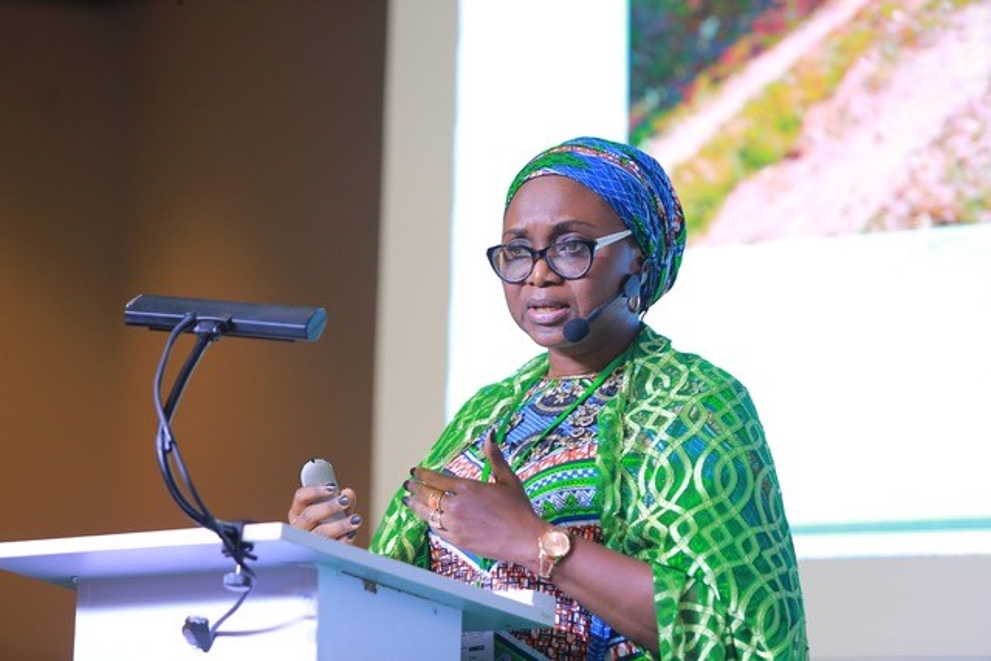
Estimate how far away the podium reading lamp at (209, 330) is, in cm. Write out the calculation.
Edge pixels: (231, 300), (202, 651)
True size ~ 36.2 cm
Apparent size = sqrt((231 - 202)**2 + (651 - 300)**2) = 352 px
Focal length ~ 4350 px
Depth = focal length * true size / apparent size = 4350 * 36.2 / 352 = 447.4 cm
